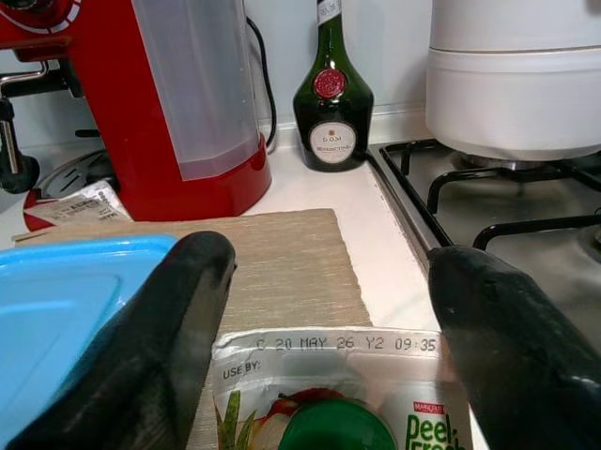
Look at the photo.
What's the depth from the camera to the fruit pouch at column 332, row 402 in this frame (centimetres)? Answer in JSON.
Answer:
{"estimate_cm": 9.2}
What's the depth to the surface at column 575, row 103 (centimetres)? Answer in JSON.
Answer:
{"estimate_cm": 32.0}
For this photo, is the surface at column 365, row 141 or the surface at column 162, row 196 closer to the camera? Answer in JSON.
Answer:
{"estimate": "surface at column 162, row 196"}
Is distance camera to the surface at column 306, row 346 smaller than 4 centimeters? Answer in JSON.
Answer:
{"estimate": false}
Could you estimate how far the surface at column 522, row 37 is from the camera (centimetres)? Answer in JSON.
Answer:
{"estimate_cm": 31.0}
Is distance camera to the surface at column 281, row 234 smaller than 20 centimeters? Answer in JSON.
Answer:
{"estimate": false}
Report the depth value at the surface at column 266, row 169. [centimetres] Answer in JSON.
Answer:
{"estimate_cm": 46.7}
